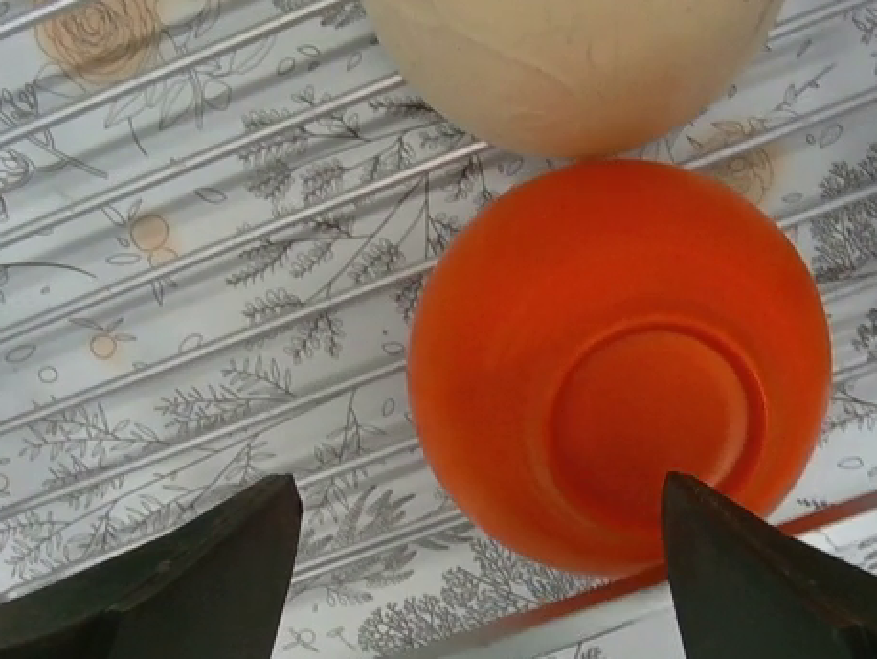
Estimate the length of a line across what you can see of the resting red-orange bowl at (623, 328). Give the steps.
Physical size ≈ 9.9 cm
Edge pixels: (423, 446), (809, 276)
Size in pixels = √((809 − 423)² + (446 − 276)²) = 422 px
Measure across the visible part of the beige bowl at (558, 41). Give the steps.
Physical size ≈ 8.6 cm
Edge pixels: (382, 42), (761, 42)
Size in pixels = 761 − 382 = 379 px
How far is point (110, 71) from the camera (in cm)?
23.3
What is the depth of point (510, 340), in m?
0.161
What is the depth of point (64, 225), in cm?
24.3
